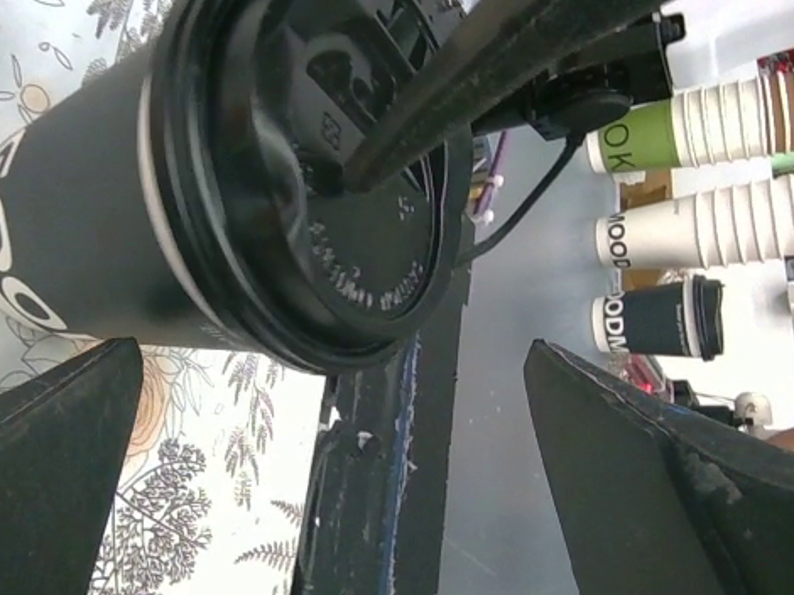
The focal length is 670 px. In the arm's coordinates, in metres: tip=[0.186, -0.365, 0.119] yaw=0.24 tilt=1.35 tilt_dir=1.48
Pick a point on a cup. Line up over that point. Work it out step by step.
Cup: pixel (171, 208)
Where the gripper would land: (333, 355)
Error right in the image: about -0.052 m
Error up in the image: about 0.017 m
Image right, in the arm's axes = (cos(yaw), sin(yaw)) = (cos(0.24), sin(0.24)) = (0.971, 0.238)
Image up, in the arm's axes = (-sin(yaw), cos(yaw)) = (-0.238, 0.971)
Move = error right * image right + error up * image up = -0.052 * (0.971, 0.238) + 0.017 * (-0.238, 0.971) = (-0.055, 0.004) m
Target = tip + move = (0.186, -0.365) + (-0.055, 0.004) = (0.131, -0.361) m
Length of the move = sqrt((-0.055)^2 + 0.004^2) = 0.055 m
Lined up already (within 0.02 m)? 0.055 >= 0.02, so no
